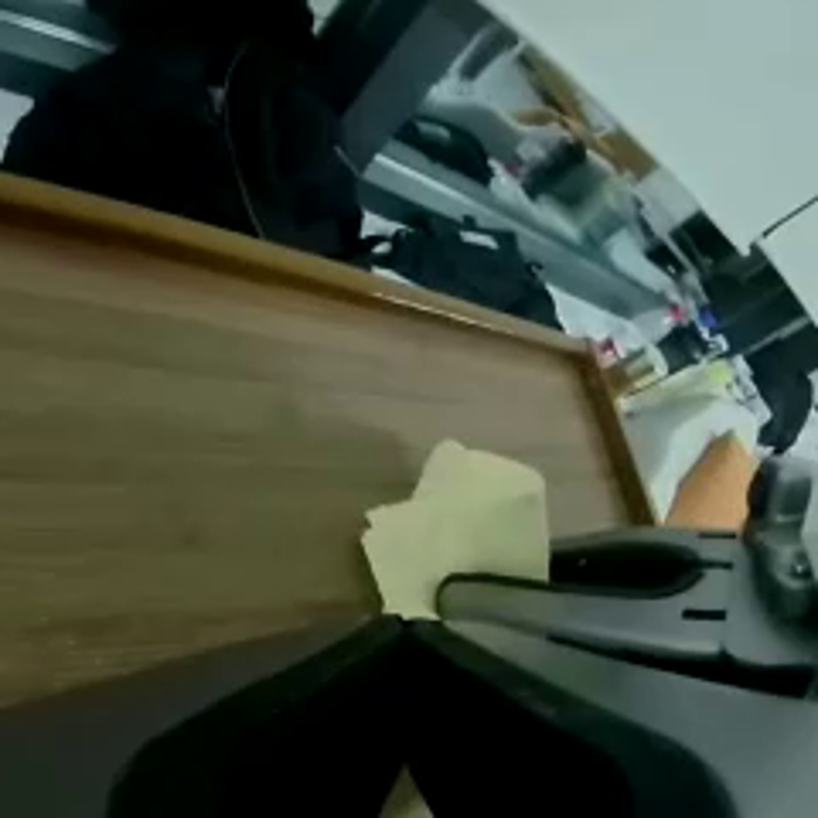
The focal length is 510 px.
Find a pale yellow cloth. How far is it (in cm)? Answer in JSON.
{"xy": [475, 512], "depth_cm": 18.3}
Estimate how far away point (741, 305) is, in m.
1.598
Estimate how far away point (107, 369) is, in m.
0.155
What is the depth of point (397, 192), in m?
0.799
